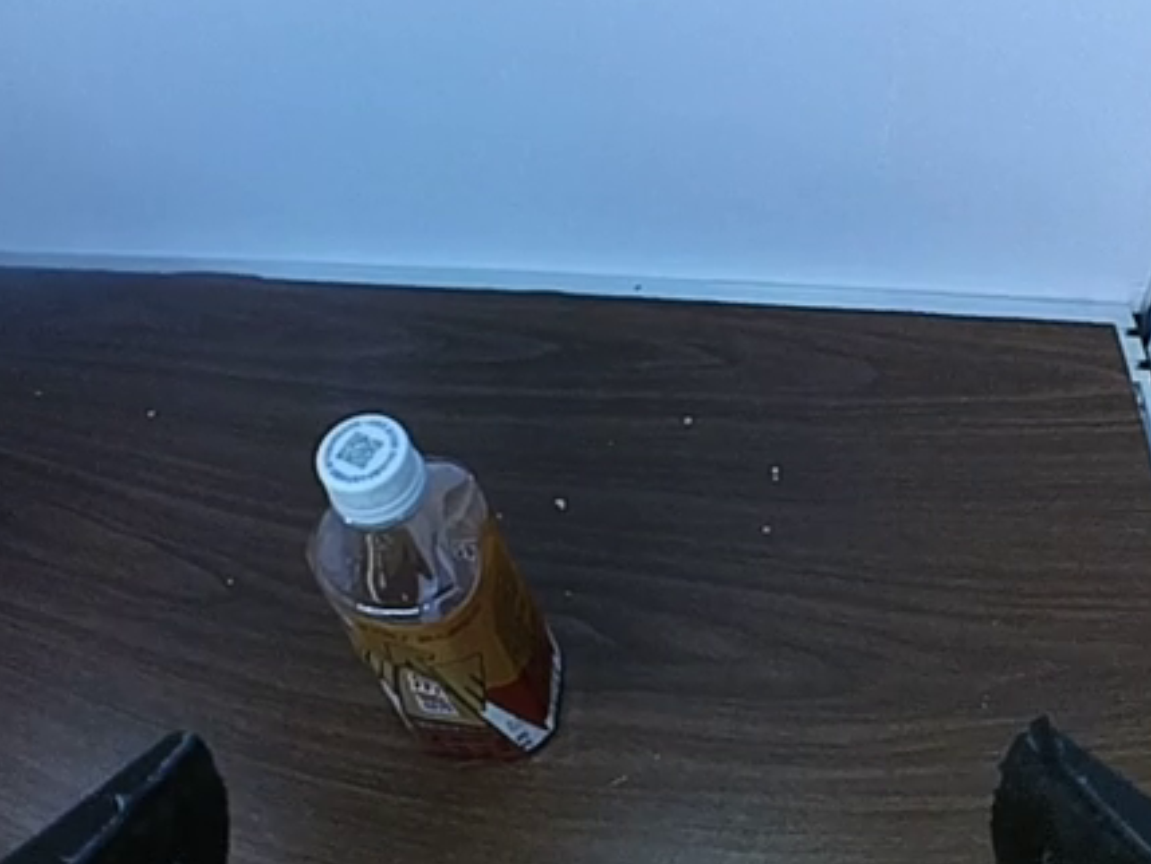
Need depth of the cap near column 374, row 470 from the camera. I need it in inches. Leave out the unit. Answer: 10.2
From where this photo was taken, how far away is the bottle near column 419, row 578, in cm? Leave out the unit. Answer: 27.5
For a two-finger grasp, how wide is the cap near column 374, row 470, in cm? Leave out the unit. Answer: 2.9
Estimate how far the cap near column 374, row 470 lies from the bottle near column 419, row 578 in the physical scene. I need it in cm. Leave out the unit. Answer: 4.1
